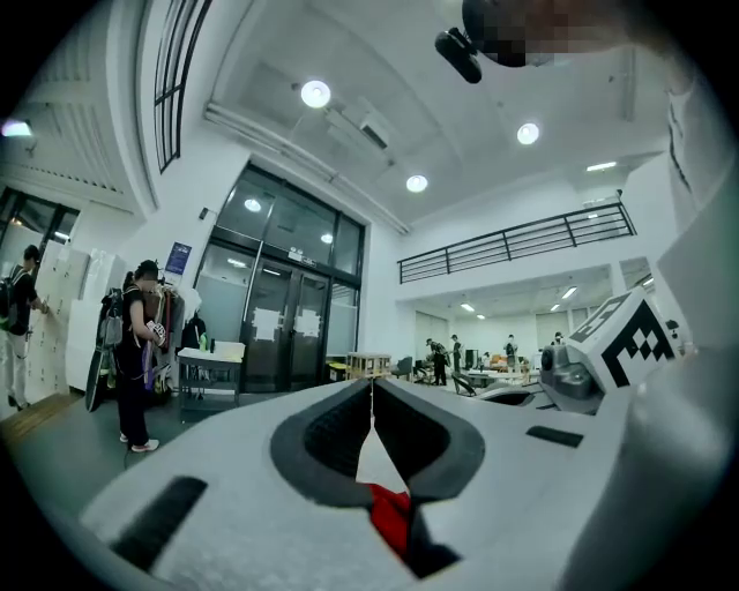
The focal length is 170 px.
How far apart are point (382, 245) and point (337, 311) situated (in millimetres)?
2350

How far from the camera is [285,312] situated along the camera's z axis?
3139 millimetres

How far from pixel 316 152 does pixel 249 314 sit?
3772 mm

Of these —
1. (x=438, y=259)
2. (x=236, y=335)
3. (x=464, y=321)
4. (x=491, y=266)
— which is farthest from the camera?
(x=464, y=321)

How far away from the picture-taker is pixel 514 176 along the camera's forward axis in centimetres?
319.7

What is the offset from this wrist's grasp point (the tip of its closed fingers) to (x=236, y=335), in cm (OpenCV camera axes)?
(-220.8, 61.4, 233.7)

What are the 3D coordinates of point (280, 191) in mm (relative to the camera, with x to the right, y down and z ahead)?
(-2000, -2341, 3334)

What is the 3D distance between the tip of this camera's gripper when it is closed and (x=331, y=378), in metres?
3.813

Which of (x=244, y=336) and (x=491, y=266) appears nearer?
(x=244, y=336)

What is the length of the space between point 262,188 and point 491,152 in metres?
5.232

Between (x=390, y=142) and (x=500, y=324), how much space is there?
6589mm

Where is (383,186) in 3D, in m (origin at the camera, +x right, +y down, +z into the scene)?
(0.408, -3.023, 4.383)

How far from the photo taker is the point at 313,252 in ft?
12.462

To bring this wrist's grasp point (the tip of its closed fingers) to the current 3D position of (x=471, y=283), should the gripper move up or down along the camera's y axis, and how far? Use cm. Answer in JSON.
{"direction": "up", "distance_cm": 32.5}

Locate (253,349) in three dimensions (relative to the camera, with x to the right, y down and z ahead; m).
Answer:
(-1.983, 0.930, 2.610)

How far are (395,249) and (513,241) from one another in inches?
129.14

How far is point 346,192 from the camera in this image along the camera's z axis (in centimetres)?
408.0

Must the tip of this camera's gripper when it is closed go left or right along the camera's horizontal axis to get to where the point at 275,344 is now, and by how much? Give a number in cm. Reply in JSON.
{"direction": "left", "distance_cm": 171.3}

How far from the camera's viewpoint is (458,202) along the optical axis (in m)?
4.539

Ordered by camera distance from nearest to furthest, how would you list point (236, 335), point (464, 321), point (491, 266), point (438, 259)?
1. point (236, 335)
2. point (491, 266)
3. point (438, 259)
4. point (464, 321)

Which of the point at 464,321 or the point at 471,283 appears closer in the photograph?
the point at 471,283

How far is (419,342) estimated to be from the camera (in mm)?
5602

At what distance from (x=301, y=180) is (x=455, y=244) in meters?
4.040

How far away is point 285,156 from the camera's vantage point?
116.83 inches

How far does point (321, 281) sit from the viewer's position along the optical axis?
3810mm

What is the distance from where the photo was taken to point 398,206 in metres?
5.048

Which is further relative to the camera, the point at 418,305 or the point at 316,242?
the point at 418,305
